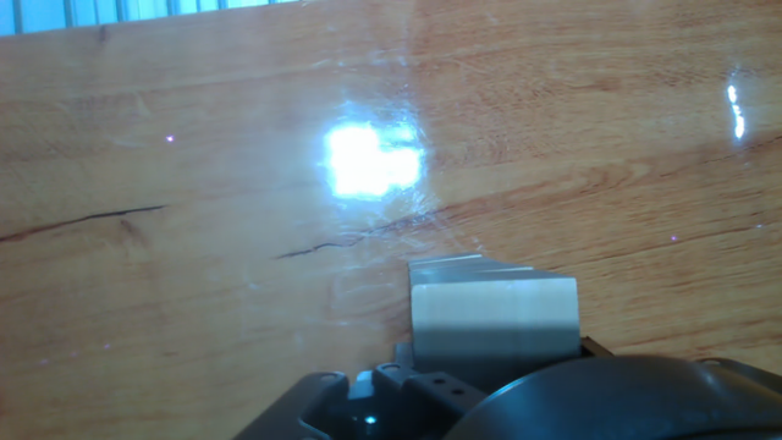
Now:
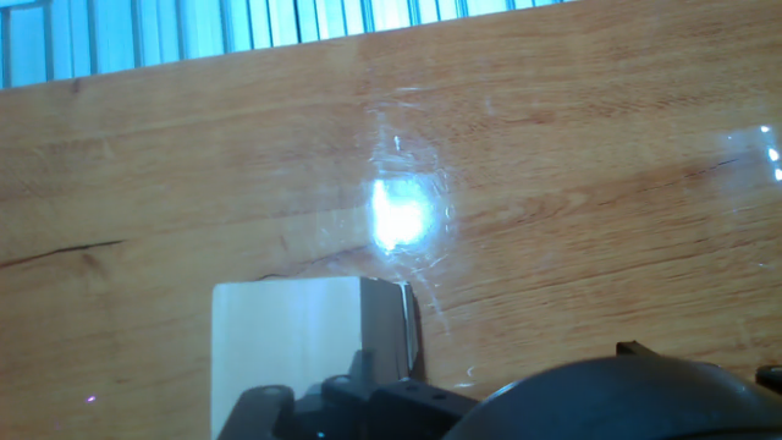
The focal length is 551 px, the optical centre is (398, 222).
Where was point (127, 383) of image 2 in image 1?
[176, 355]
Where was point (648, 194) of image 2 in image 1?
[708, 167]
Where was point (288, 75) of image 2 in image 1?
[341, 30]
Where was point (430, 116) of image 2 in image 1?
[493, 80]
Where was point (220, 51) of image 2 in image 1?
[264, 2]
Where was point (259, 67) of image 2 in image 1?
[309, 20]
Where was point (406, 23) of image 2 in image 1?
out of view
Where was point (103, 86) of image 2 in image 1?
[133, 34]
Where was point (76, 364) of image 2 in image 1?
[119, 337]
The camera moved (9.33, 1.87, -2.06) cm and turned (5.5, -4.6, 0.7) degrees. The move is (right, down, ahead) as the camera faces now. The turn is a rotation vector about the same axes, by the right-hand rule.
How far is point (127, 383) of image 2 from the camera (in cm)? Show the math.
Match in image 1: (176, 355)
Lens distortion: small
Corrected for the turn = (176, 355) rotated by (-5.5, 4.6, -0.7) degrees = (222, 410)
Parallax in x = 222 - 127 = 95 px
Pixels from centre = 222 - 398 = -176 px
Depth = (focal length * move right - pixels from centre * move ahead) / parallax = (551 * 9.33 - (-176) * (-2.06)) / 95 = (5140.83 - 362.56) / 95 = 4778.27 / 95 = 50.3 cm
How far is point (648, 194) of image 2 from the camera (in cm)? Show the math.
Match in image 1: (708, 167)
Lens distortion: small
Corrected for the turn = (708, 167) rotated by (-5.5, 4.6, -0.7) degrees = (767, 214)
Parallax in x = 767 - 648 = 119 px
Pixels from centre = 767 - 398 = 369 px
Depth = (focal length * move right - pixels from centre * move ahead) / parallax = (551 * 9.33 - 369 * (-2.06)) / 119 = (5140.83 - (-760.14)) / 119 = 5900.97 / 119 = 49.6 cm
